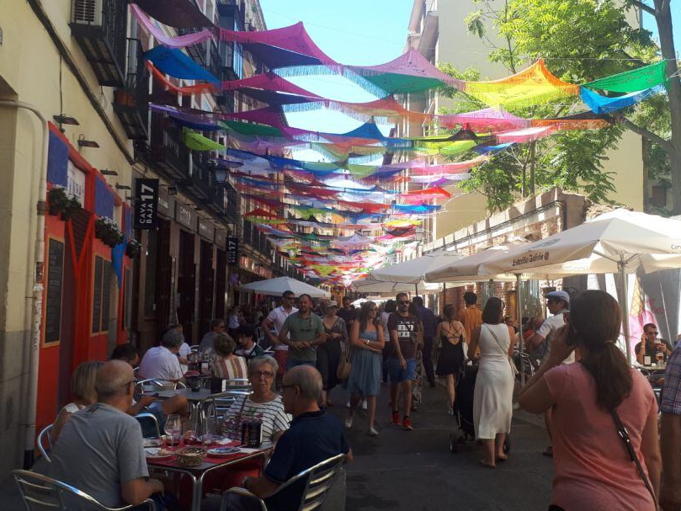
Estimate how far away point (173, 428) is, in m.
4.949
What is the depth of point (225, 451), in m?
4.719
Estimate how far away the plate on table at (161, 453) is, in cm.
463.7
